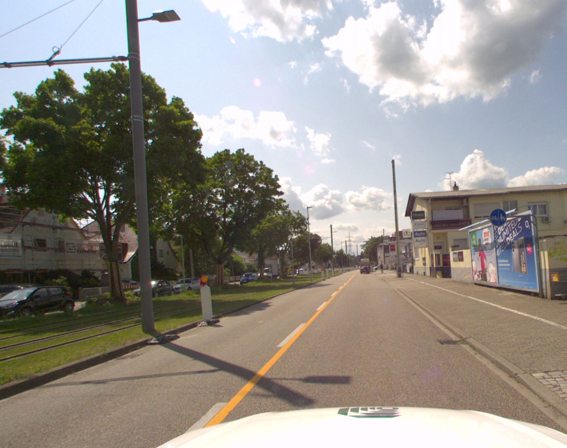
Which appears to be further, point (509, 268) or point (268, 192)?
point (268, 192)

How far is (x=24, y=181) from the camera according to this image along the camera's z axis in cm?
2126

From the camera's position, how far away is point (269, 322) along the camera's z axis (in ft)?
35.9

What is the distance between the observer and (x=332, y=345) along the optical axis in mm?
7027

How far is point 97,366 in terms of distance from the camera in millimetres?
7555

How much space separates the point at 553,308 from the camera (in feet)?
27.5

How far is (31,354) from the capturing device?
924 centimetres

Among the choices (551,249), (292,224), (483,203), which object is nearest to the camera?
(551,249)

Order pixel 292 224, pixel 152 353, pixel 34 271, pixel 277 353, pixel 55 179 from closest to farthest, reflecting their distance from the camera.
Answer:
pixel 277 353 < pixel 152 353 < pixel 55 179 < pixel 34 271 < pixel 292 224

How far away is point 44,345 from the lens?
10.7 metres

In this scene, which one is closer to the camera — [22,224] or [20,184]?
[20,184]

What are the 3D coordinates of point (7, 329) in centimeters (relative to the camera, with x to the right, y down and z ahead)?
(-944, 380, 1528)

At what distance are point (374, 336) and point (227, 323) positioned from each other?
18.6ft

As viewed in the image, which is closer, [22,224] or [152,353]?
[152,353]

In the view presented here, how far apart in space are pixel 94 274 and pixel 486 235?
136ft

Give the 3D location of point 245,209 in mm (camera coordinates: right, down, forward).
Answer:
(-3335, -1351, 39169)

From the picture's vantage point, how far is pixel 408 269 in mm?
48112

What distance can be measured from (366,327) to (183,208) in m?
30.3

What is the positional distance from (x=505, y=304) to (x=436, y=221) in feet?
75.1

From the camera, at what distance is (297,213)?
76316 mm

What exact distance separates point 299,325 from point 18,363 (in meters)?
5.60

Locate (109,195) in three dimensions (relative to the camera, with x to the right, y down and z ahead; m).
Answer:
(-10.64, -1.63, 27.24)

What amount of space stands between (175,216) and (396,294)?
25828mm
